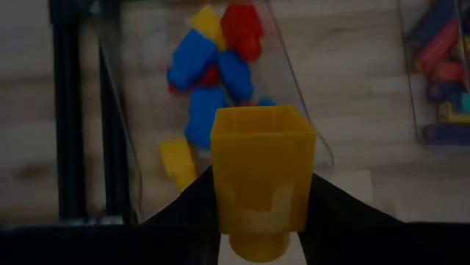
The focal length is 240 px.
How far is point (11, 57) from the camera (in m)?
0.304
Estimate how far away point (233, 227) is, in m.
0.081
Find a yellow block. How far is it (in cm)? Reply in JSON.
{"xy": [178, 159], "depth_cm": 27.5}
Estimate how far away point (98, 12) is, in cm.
29.3
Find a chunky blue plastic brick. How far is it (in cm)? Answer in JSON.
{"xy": [208, 98], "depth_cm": 26.3}
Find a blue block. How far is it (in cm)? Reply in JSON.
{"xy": [233, 69], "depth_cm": 27.4}
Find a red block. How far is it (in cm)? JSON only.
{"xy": [431, 55], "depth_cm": 29.5}
